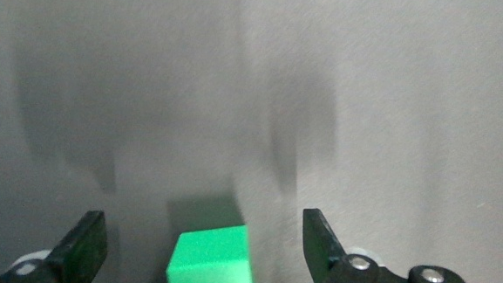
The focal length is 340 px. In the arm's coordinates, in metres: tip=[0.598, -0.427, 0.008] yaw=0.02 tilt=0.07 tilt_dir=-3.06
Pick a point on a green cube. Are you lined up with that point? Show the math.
Green cube: pixel (211, 268)
Where the gripper would land: (205, 232)
Error right in the picture ~ 0.006 m
Error up in the picture ~ -0.003 m
Picture right, in the arm's axes = (cos(yaw), sin(yaw)) = (cos(0.02), sin(0.02)) = (1.000, 0.020)
Picture up, in the arm's axes = (-sin(yaw), cos(yaw)) = (-0.020, 1.000)
Move = error right * picture right + error up * picture up = 0.006 * (1.000, 0.020) + (-0.003) * (-0.020, 1.000) = (0.006, -0.003) m
Goal = tip + move = (0.598, -0.427) + (0.006, -0.003) = (0.604, -0.430) m
Length of the move = sqrt(0.006**2 + (-0.003)**2) = 0.007 m
Lined up (within 0.02 m)? 0.007 < 0.02, so yes
